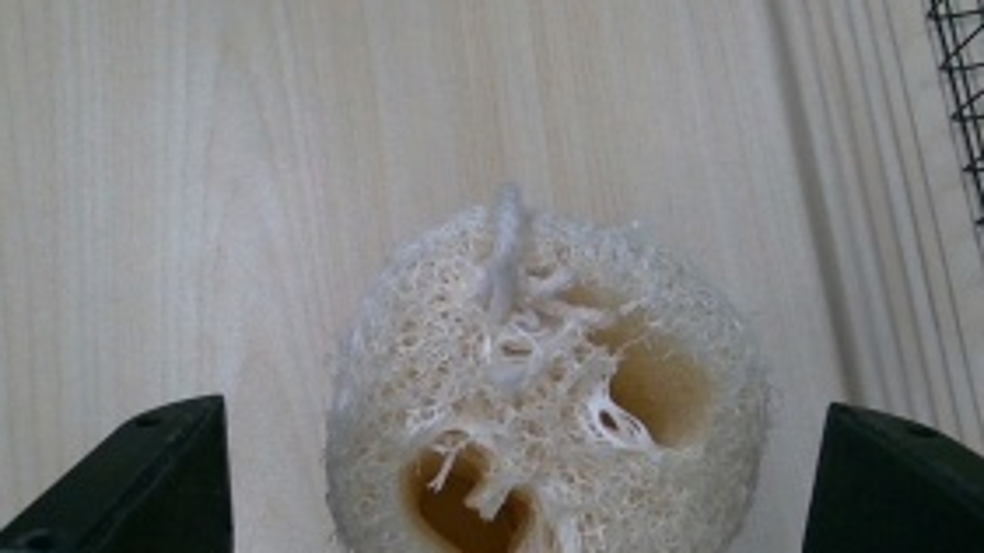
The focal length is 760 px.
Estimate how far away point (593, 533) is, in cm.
10.0
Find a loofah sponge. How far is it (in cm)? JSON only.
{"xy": [544, 421], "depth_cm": 9.9}
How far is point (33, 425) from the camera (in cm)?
18.9
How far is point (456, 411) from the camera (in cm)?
9.9
